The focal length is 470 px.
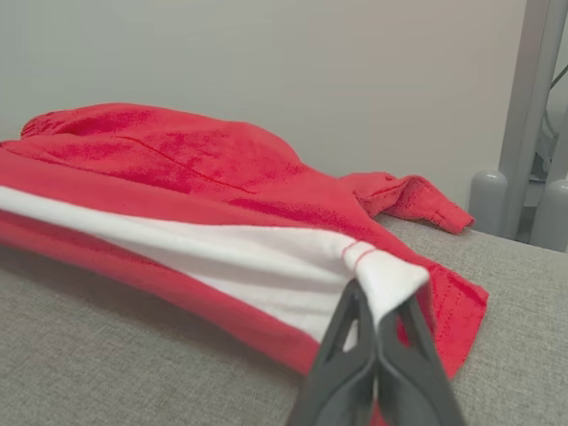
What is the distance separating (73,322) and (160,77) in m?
0.459

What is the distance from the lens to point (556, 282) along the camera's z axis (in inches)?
9.04

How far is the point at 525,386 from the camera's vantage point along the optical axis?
0.181 m

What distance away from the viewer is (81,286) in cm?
25.6

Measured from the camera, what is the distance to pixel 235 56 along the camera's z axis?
0.553 metres

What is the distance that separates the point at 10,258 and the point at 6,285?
22mm

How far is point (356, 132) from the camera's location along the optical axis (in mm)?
530

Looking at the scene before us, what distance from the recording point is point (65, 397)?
0.663 feet

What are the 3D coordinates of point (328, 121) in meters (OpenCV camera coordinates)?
(0.051, -0.106, 0.540)

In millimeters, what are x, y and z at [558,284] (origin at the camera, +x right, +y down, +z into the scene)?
(144, 38, 228)

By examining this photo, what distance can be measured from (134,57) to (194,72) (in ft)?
0.298

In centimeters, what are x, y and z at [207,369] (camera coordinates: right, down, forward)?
(-3.1, 6.5, 20.5)

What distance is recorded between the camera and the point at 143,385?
0.202 metres

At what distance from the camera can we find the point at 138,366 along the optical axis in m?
0.211

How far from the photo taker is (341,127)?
0.538m
